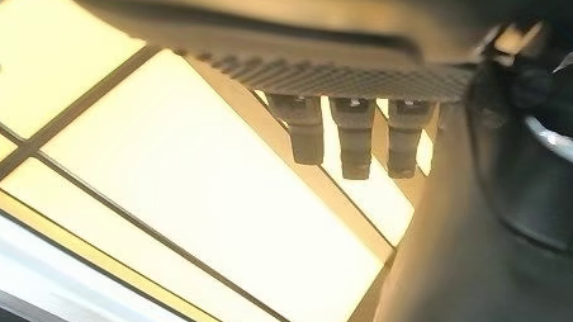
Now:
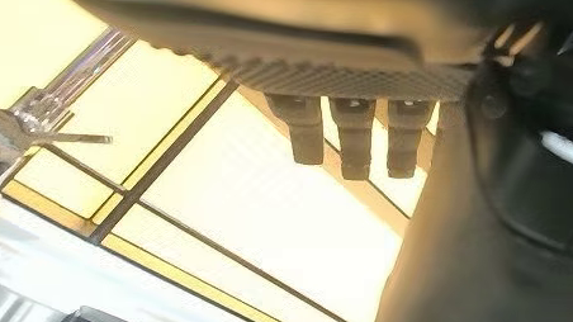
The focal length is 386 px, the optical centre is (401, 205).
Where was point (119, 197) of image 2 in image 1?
[13, 146]
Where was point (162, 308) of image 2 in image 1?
[48, 278]
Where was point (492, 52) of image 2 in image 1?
on the gripper
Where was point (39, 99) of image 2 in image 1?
out of view
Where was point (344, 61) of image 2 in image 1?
on the gripper
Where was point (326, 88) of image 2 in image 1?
on the gripper
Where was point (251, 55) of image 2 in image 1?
on the gripper
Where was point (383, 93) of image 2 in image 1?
on the gripper
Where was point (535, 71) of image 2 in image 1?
on the gripper
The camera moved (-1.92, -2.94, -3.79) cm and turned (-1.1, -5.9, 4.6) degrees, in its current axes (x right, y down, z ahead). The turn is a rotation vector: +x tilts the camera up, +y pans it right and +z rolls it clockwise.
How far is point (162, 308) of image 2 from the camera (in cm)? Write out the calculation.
In image 1: (48, 278)
Lens distortion: small
With the camera's turn undone = (48, 278) rotated by (1.1, 5.9, -4.6) degrees = (122, 289)
Parallax in x = 122 - 162 = -40 px
Pixels from centre = 122 - 401 = -279 px
Depth = (focal length * move right - pixels from centre * move ahead) / parallax = (386 * (-1.92) - (-279) * (-3.79)) / (-40) = (-741.12 - 1057.41) / (-40) = -1798.53 / (-40) = 45.0 cm
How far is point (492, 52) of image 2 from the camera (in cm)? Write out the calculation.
In image 1: it moves with the camera, so can't triangulate
Depth by eye ≈ 5.2 cm
